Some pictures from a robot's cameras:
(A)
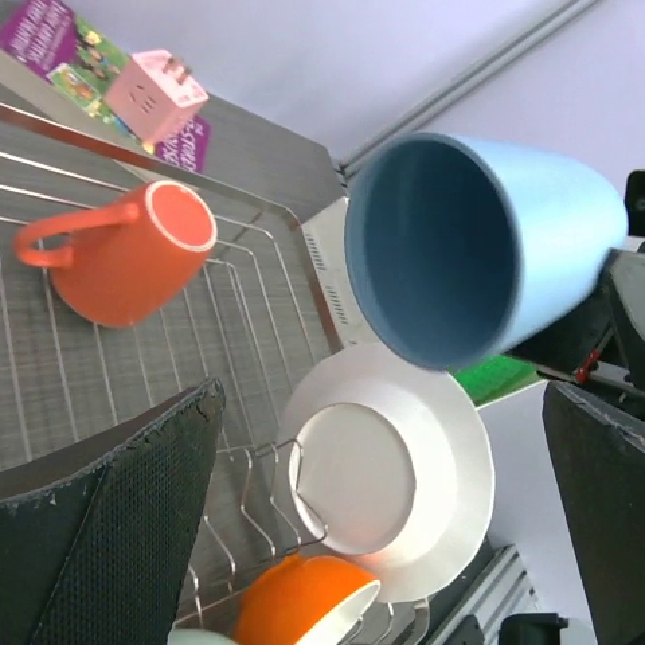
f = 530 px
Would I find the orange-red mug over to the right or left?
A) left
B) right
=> A
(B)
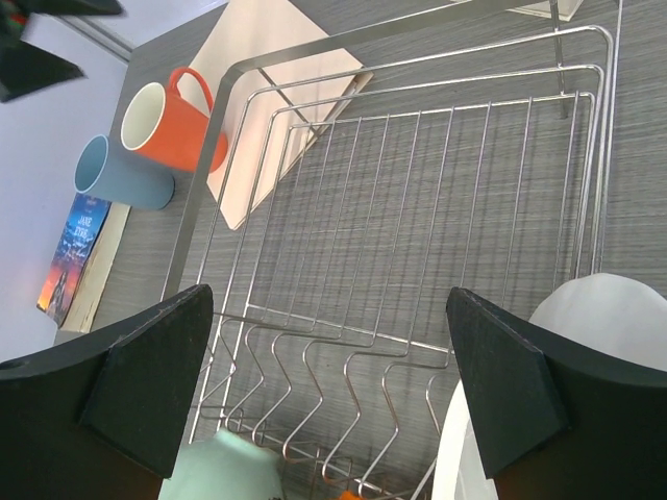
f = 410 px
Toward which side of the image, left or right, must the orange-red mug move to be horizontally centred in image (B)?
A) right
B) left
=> A
